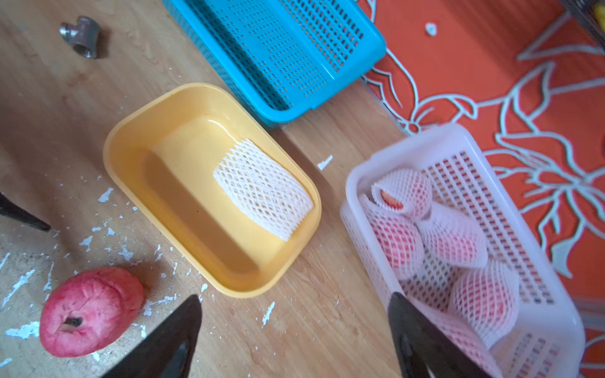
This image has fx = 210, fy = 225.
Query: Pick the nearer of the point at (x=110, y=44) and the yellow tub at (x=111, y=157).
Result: yellow tub at (x=111, y=157)
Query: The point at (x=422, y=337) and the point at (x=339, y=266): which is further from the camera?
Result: point at (x=339, y=266)
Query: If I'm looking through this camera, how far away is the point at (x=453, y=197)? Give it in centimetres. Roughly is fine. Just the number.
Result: 39
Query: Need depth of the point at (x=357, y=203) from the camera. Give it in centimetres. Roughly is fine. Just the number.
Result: 25
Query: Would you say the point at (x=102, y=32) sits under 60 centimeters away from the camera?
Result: Yes.
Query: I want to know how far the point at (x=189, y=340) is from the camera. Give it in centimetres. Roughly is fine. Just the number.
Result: 9
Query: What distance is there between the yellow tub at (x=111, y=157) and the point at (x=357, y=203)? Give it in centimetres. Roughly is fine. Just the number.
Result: 28
